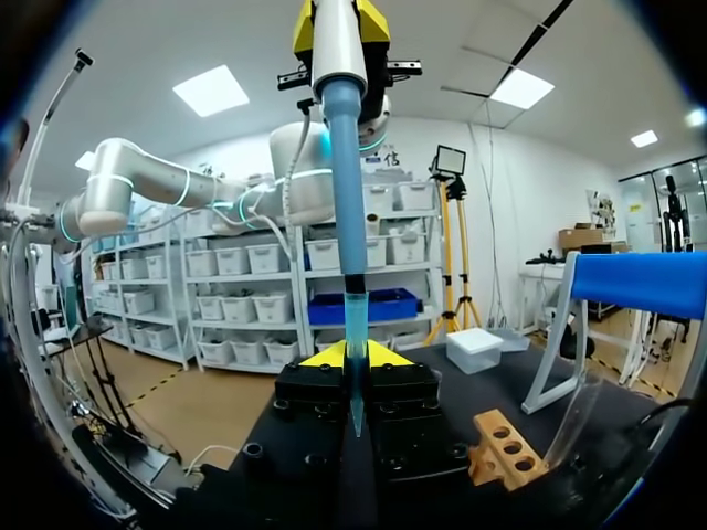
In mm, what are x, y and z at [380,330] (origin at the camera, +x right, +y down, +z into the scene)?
(204, 660, 2040)

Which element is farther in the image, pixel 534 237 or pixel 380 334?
pixel 534 237

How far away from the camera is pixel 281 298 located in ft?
5.806

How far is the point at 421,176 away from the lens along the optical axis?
232.3 centimetres

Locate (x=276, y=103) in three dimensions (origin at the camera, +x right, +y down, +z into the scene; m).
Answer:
(-0.823, -1.565, 1.881)

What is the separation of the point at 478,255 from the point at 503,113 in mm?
1786

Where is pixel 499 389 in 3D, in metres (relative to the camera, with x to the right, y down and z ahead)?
(0.287, 0.266, 0.352)

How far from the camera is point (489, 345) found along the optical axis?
44.6 cm

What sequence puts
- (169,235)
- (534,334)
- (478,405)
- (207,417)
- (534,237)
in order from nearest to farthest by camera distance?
(478,405)
(207,417)
(169,235)
(534,334)
(534,237)

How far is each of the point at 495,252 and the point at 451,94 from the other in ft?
5.896

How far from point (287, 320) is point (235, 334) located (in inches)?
30.53

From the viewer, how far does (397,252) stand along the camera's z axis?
5.866 feet

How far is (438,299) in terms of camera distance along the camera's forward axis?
2.244 metres

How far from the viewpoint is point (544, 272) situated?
5.512 feet

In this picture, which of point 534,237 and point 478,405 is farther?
point 534,237

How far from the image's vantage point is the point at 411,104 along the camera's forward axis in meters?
2.069

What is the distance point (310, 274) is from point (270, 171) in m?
1.338

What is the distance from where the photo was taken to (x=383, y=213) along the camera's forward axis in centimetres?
180.4

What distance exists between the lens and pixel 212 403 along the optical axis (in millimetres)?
1290

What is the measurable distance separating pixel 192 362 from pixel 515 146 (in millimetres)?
4789

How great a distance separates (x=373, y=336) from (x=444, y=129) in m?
2.407

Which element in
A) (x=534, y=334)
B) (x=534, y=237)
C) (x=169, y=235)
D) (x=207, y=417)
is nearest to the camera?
(x=207, y=417)

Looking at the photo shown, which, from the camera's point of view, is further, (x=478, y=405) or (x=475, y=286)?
(x=475, y=286)
